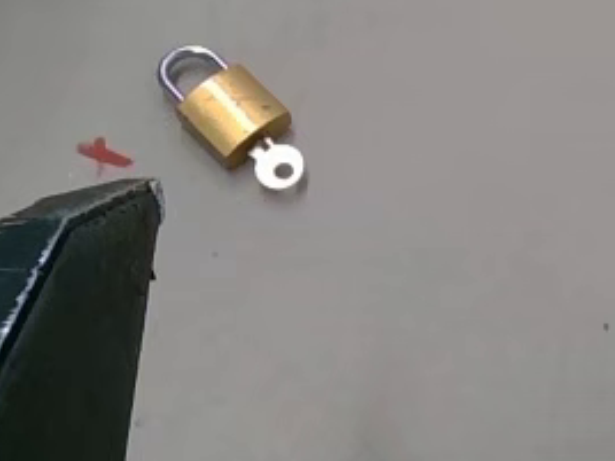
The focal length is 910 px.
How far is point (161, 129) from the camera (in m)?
0.250
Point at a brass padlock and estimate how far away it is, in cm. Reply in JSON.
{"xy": [228, 111], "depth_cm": 24.5}
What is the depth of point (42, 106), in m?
0.251
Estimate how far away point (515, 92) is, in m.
0.264
